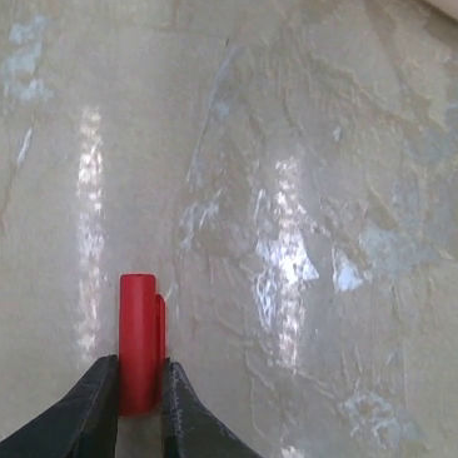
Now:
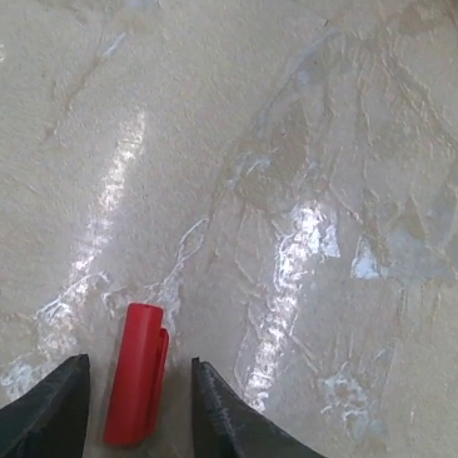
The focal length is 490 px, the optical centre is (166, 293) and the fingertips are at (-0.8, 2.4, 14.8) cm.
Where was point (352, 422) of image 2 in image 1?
[384, 434]
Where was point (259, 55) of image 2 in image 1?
[171, 101]
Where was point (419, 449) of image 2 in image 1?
out of view
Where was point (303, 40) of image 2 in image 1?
[210, 69]
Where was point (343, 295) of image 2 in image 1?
[335, 314]
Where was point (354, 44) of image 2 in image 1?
[263, 53]
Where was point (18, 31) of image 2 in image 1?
out of view
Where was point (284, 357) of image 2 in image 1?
[297, 394]
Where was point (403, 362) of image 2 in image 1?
[415, 358]
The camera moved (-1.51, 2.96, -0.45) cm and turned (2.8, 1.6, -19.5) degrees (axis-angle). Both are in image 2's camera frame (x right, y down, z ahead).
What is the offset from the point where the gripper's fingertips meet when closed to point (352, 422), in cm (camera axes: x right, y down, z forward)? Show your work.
Match in image 1: (384, 434)
Lens distortion: small
With the camera's turn undone = (384, 434) rotated by (-2.8, -1.6, 19.5) degrees = (308, 522)
Parallax in y = 522 - 422 = 100 px
Pixels from centre = 522 - 293 = 229 px
Depth = (focal length * move down - pixels from centre * move ahead) / parallax = (490 * 2.96 - 229 * (-0.45)) / 100 = (1450.4 - (-103.05)) / 100 = 1553.45 / 100 = 15.5 cm
Right of the camera = (x - centre x) * depth / focal length = (352 - 166) * 15.5 / 490 = 5.9 cm
Down from the camera = (y - centre y) * depth / focal length = (422 - 293) * 15.5 / 490 = 4.1 cm
Offset = (right, down, depth) - fingertips = (5.9, 4.1, 15.5) - (-0.8, 2.4, 14.8) = (6.7, 1.7, 0.7) cm
Between the fingers? no
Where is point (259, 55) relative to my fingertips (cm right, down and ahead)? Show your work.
Match in image 1: (171, 101)
Lens distortion: small
With the camera's turn undone = (171, 101) rotated by (-2.8, -1.6, 19.5) degrees = (216, 138)
Parallax in y = 138 - 55 = 83 px
Pixels from centre = 138 - 293 = -155 px
Depth = (focal length * move down - pixels from centre * move ahead) / parallax = (490 * 2.96 - (-155) * (-0.45)) / 83 = (1450.4 - 69.75) / 83 = 1380.65 / 83 = 16.6 cm
Right of the camera = (x - centre x) * depth / focal length = (259 - 166) * 16.6 / 490 = 3.2 cm
Down from the camera = (y - centre y) * depth / focal length = (55 - 293) * 16.6 / 490 = -8.1 cm
Offset = (right, down, depth) - fingertips = (3.2, -8.1, 16.6) - (-0.8, 2.4, 14.8) = (4.0, -10.5, 1.8) cm
Between the fingers? no
